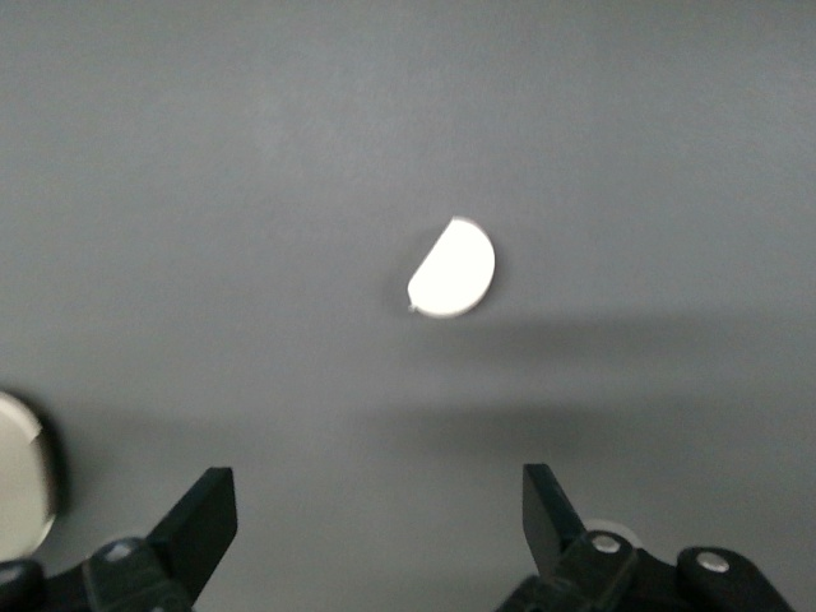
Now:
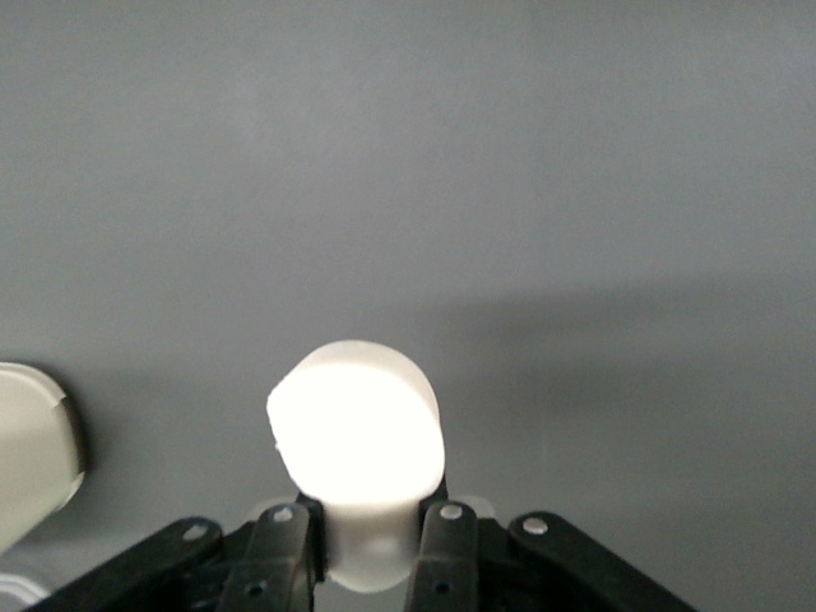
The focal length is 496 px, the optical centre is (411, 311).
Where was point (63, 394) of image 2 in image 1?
[40, 427]
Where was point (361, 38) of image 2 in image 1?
[402, 53]
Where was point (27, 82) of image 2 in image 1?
[31, 81]
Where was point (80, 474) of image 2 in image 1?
[53, 516]
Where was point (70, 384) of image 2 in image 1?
[50, 416]
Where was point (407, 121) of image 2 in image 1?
[448, 148]
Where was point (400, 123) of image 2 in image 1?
[440, 149]
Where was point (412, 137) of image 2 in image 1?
[452, 166]
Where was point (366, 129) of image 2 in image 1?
[401, 154]
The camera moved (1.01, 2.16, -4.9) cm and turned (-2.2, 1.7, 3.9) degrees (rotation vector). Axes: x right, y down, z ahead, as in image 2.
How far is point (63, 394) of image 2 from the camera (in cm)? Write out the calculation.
In image 1: (40, 427)
Lens distortion: small
With the camera's turn undone = (40, 427) rotated by (2.2, -1.7, -3.9) degrees = (28, 435)
Shift in y = 435 − 394 = 41 px
Pixels from centre = 435 − 311 = 124 px
Depth = (focal length × move down − pixels from centre × move ahead) / shift = (496 × 2.16 − 124 × (-4.9)) / 41 = (1071.36 − (-607.6)) / 41 = 1678.96 / 41 = 41.0 cm
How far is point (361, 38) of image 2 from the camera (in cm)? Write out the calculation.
In image 1: (402, 53)
Lens distortion: small
With the camera's turn undone = (402, 53) rotated by (2.2, -1.7, -3.9) degrees = (368, 30)
Shift in y = 30 − 38 = -8 px, too small to triangulate
Estimated depth ≈ 35.6 cm
